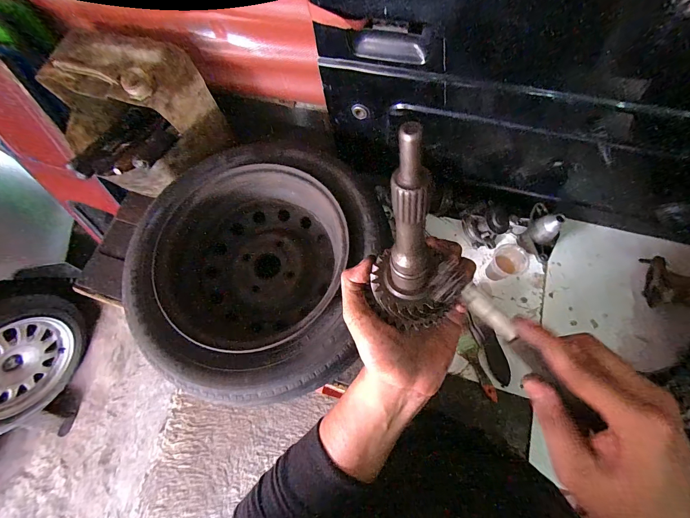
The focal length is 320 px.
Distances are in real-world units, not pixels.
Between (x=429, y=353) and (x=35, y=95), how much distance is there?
1002 mm

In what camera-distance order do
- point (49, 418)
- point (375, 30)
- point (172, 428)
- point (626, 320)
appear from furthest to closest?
point (49, 418) → point (172, 428) → point (626, 320) → point (375, 30)

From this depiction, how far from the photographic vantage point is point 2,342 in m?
1.208

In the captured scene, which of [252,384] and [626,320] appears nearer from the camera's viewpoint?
[252,384]

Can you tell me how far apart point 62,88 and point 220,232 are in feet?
1.537

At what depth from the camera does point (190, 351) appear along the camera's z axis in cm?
58.1

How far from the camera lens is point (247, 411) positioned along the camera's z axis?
1268mm

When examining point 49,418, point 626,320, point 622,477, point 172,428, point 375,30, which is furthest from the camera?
point 49,418

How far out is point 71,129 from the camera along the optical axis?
0.745 m

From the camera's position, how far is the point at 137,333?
0.602 meters

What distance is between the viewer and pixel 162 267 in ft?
2.088

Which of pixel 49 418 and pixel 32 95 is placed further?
pixel 49 418

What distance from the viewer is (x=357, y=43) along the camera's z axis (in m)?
0.523

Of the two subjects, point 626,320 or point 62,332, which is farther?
point 62,332

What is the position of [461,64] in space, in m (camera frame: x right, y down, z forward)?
(0.184, -0.306, 0.506)

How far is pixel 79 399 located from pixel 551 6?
2.034m

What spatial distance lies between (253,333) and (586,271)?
73.8cm

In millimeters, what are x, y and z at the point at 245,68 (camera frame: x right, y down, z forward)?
(-233, -446, 752)

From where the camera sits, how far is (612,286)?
701 mm

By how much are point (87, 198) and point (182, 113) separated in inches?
27.57

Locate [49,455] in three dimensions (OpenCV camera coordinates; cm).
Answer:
(-127.5, 84.7, 138.7)

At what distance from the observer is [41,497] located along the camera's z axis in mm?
1314

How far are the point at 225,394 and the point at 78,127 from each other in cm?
72.4
